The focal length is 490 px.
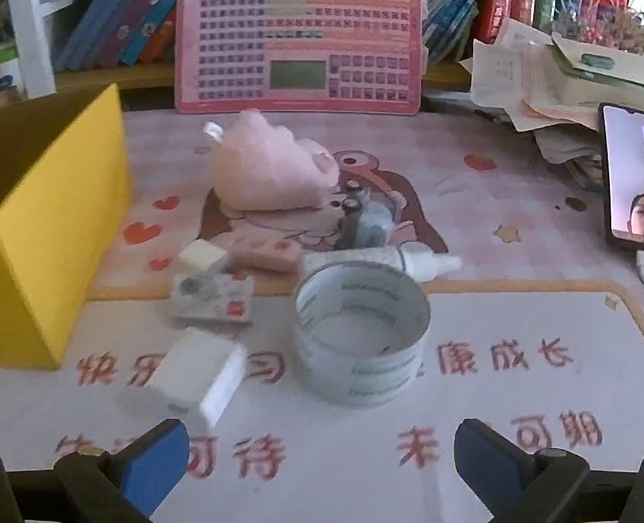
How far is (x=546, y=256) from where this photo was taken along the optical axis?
0.406m

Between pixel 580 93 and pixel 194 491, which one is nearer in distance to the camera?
pixel 194 491

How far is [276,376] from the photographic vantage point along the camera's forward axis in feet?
0.986

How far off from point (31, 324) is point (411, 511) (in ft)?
0.802

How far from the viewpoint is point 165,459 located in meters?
0.111

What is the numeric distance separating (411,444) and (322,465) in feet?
0.172

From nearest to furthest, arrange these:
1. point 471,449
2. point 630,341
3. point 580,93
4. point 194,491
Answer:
1. point 471,449
2. point 194,491
3. point 630,341
4. point 580,93

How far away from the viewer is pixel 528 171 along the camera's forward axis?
0.528 metres

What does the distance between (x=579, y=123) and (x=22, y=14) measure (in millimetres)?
711

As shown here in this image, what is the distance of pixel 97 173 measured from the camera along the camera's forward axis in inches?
14.29

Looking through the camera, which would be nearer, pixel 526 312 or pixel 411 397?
pixel 411 397

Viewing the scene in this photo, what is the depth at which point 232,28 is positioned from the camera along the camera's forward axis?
589 millimetres

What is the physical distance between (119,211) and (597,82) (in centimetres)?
50.2

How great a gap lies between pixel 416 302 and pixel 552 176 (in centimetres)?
32.7

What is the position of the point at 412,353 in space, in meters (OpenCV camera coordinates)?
(0.050, 0.051, 0.271)

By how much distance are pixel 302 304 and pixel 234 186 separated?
0.148 metres

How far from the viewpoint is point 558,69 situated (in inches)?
19.38

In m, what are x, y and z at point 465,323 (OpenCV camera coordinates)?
(0.101, 0.043, 0.339)

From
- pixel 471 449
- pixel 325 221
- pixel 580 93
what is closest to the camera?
pixel 471 449

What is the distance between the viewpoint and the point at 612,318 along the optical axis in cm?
34.8

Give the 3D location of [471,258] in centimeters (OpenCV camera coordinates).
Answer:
(12.3, -0.3, 39.8)

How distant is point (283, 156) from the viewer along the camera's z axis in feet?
1.315

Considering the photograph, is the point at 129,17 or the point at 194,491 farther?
the point at 129,17
